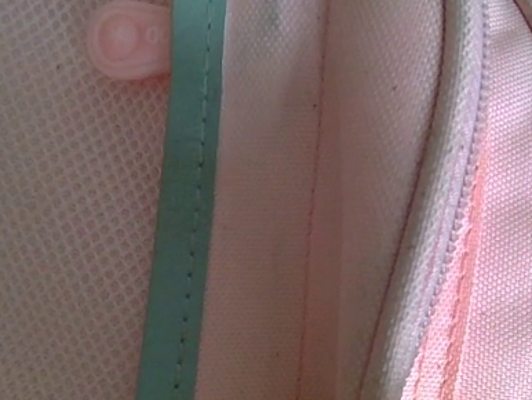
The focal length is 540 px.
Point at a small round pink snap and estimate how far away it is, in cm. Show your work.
Location: (127, 35)
Edge pixels: (87, 40), (170, 40)
Size in the image = 170 − 87 = 83 px
Physical size ≈ 1.5 cm
Depth = focal length × physical size / size in the image = 540 × 1.5 / 83 = 9.8 cm
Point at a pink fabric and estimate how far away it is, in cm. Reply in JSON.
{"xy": [37, 207], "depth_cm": 9.8}
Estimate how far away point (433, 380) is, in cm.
9.1
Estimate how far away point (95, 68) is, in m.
0.096
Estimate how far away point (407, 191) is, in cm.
7.8
